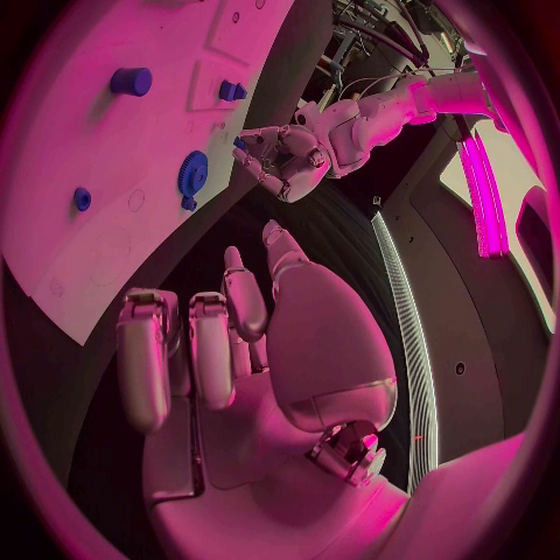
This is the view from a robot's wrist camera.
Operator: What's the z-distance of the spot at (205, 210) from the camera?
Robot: 33.1 centimetres
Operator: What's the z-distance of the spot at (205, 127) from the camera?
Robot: 18.0 centimetres
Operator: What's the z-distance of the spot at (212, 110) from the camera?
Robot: 16.8 centimetres
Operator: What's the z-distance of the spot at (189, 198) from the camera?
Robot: 22.4 centimetres
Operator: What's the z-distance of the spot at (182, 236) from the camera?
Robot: 28.2 centimetres
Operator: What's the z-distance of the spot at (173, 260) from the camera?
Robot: 28.7 centimetres
